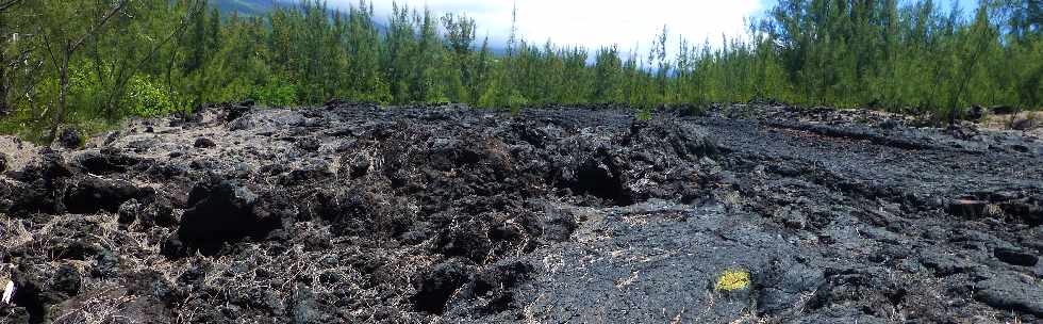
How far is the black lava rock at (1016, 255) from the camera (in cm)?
390.4
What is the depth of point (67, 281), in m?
3.54
